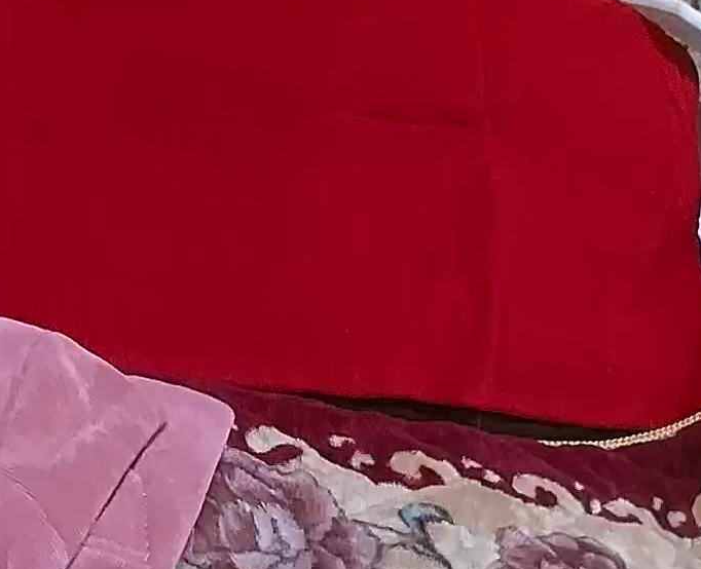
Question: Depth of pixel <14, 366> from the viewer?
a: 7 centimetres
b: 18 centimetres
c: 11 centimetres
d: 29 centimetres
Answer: d: 29 centimetres

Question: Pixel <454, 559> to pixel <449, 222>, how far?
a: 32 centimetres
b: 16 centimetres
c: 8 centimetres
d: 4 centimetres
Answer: a: 32 centimetres

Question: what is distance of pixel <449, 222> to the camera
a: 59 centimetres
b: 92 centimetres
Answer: a: 59 centimetres

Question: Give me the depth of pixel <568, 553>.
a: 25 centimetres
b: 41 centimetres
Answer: b: 41 centimetres

